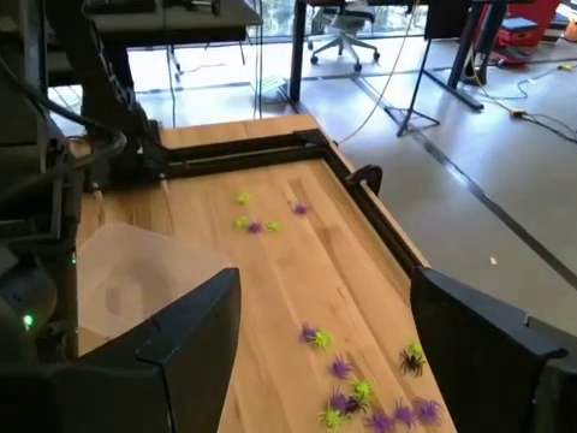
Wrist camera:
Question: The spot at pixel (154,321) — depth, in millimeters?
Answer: 72 mm

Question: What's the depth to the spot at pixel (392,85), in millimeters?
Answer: 3269 mm

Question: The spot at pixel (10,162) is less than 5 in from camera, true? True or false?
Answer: false

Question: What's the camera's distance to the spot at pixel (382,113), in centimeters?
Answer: 290.0 cm

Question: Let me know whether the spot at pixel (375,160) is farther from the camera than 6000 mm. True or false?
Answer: false

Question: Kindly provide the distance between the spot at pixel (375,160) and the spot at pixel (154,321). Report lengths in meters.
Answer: 2.437 m

